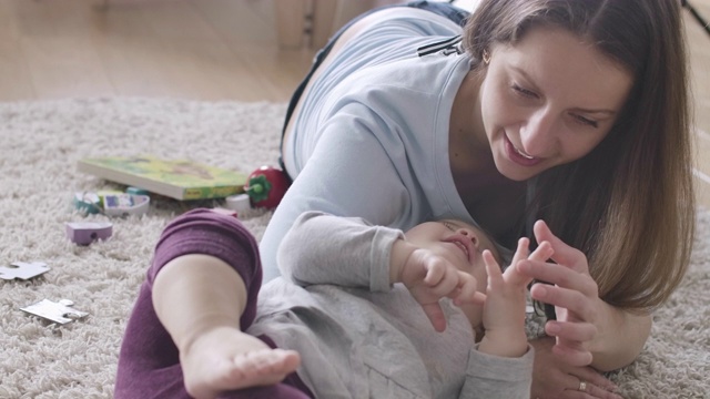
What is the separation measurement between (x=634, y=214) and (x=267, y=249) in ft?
1.43

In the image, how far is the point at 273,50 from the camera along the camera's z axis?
2.87 meters

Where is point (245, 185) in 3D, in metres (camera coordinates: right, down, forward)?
(-0.20, -0.02, 1.62)

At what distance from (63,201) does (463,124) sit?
744mm

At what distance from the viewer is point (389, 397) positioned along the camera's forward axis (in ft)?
2.62

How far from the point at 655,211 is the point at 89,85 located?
164cm

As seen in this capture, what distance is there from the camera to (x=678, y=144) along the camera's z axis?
105 centimetres

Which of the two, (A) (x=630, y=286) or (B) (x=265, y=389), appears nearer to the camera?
(B) (x=265, y=389)

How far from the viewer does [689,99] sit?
41.4 inches

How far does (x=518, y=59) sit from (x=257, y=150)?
1053 millimetres

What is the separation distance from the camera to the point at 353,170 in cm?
108

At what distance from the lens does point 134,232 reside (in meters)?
1.43

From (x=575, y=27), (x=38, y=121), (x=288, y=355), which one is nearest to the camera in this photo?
(x=288, y=355)

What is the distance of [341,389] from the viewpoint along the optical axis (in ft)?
2.53

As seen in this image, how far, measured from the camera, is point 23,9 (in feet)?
9.78

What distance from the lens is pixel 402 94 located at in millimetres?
1153

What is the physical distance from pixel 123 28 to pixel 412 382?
2345mm

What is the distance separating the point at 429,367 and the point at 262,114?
140 centimetres

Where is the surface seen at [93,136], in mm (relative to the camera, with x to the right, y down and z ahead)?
(-548, -132, 1888)

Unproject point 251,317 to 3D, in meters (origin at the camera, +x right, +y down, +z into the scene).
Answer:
(-0.09, 0.11, 0.80)

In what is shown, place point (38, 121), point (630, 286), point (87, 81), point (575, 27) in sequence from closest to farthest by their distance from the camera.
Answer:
point (575, 27) < point (630, 286) < point (38, 121) < point (87, 81)

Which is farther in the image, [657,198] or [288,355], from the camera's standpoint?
[657,198]

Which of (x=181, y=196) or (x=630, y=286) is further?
(x=181, y=196)
